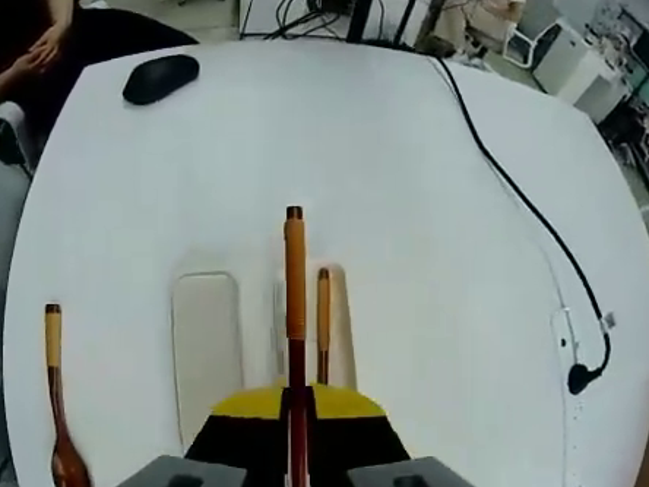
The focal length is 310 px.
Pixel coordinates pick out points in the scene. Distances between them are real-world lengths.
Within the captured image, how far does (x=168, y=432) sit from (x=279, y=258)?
0.163m

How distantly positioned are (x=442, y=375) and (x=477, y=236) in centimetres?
14.8

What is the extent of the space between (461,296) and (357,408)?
0.690 ft

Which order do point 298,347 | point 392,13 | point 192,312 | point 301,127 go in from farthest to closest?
point 392,13 > point 301,127 > point 192,312 > point 298,347

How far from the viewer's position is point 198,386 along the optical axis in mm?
191

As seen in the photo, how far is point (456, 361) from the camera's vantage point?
23.8 centimetres

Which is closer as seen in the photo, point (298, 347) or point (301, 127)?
point (298, 347)

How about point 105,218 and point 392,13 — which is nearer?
point 105,218

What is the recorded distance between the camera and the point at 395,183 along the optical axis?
0.302 metres

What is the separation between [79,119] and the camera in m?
0.269

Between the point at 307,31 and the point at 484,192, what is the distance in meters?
1.962

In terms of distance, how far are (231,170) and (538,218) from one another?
34.5 centimetres

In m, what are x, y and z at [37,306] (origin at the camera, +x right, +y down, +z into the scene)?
(-0.250, 0.056, 0.180)

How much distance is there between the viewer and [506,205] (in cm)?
32.9

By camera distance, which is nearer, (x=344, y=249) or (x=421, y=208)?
(x=344, y=249)

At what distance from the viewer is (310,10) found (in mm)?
1736

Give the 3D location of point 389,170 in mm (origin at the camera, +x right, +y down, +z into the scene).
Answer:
(68, -75, 308)

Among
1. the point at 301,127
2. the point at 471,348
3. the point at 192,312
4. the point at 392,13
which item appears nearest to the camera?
the point at 192,312

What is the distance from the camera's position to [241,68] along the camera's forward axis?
34.3 cm

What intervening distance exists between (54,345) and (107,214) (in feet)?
0.423

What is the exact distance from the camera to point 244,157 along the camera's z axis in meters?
0.281

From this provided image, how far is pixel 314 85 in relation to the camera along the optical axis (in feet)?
1.142

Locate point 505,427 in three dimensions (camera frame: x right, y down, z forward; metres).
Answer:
(0.177, 0.171, 0.218)
